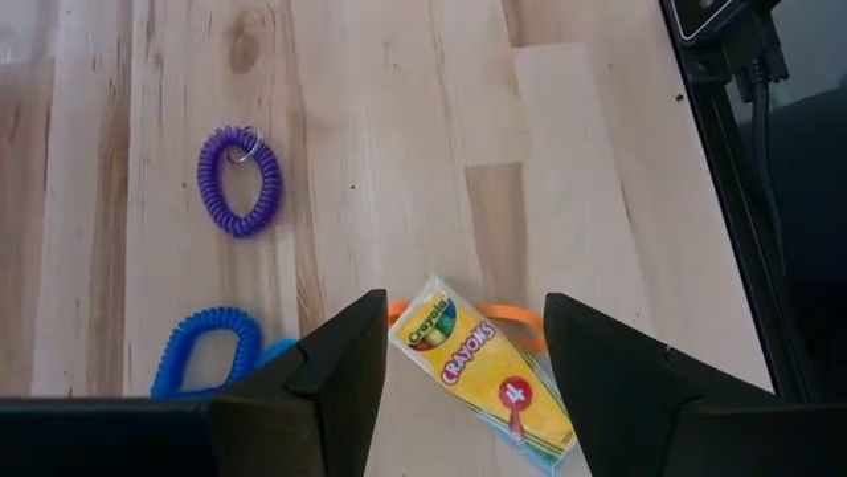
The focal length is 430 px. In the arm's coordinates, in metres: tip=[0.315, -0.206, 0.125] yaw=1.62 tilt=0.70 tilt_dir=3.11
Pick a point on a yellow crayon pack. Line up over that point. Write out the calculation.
Yellow crayon pack: at (442, 331)
Where the gripper would land: (436, 351)
Offset right in the picture ~ 0.002 m
Offset up in the picture ~ 0.009 m
Picture right, in the arm's axes = (cos(yaw), sin(yaw)) = (cos(1.62), sin(1.62)) = (-0.049, 0.999)
Picture up, in the arm's axes = (-sin(yaw), cos(yaw)) = (-0.999, -0.049)
Move = offset right * picture right + offset up * picture up = 0.002 * (-0.049, 0.999) + 0.009 * (-0.999, -0.049) = (-0.009, 0.002) m
Goal = tip + move = (0.315, -0.206) + (-0.009, 0.002) = (0.306, -0.204) m
Length of the move = sqrt((-0.009)**2 + 0.002**2) = 0.009 m
Already lined up (within 0.02 m)? 0.009 < 0.02, so yes
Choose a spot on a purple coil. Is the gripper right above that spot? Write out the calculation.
Purple coil: at (230, 137)
Where the gripper would land: (436, 351)
Offset right in the picture ~ -0.111 m
Offset up in the picture ~ 0.114 m
Picture right, in the arm's axes = (cos(yaw), sin(yaw)) = (cos(1.62), sin(1.62)) = (-0.049, 0.999)
Picture up, in the arm's axes = (-sin(yaw), cos(yaw)) = (-0.999, -0.049)
Move = offset right * picture right + offset up * picture up = -0.111 * (-0.049, 0.999) + 0.114 * (-0.999, -0.049) = (-0.108, -0.116) m
Goal = tip + move = (0.315, -0.206) + (-0.108, -0.116) = (0.207, -0.322) m
Length of the move = sqrt((-0.108)**2 + (-0.116)**2) = 0.158 m
Lined up (within 0.02 m)? 0.158 >= 0.02, so no
